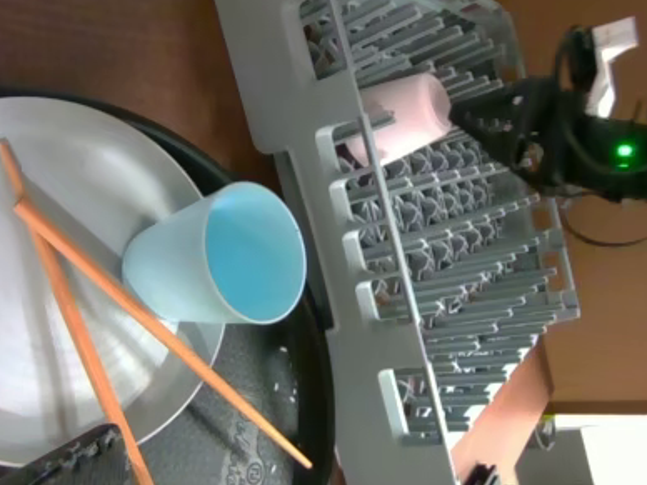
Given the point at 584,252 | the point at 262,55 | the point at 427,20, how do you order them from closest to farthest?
the point at 262,55
the point at 427,20
the point at 584,252

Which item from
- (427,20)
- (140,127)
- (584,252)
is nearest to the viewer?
(140,127)

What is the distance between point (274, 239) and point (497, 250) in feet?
1.326

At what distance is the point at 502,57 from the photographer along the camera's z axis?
0.752 meters

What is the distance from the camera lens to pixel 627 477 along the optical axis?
7.831 feet

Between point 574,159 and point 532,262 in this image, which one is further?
point 532,262

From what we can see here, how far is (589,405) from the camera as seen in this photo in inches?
34.47

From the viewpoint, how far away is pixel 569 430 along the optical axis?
250.4cm

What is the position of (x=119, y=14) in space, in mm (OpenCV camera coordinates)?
(-130, -148, 374)

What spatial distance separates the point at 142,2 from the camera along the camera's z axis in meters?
0.390

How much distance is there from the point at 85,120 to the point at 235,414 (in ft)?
0.666

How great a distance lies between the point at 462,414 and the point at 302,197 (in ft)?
0.823

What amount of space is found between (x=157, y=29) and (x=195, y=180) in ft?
0.366

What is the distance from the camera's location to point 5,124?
0.292m

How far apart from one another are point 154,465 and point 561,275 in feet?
2.109

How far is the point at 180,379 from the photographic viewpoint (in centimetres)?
33.5

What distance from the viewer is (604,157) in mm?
378

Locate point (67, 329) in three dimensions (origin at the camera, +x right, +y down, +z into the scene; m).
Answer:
(-0.133, 0.046, 0.302)

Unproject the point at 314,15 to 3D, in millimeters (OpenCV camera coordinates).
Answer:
(-6, -169, 413)

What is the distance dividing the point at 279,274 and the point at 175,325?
0.076 meters

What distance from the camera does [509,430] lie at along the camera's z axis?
0.726 metres

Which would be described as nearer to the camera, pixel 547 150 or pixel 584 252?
pixel 547 150

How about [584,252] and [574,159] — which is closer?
[574,159]
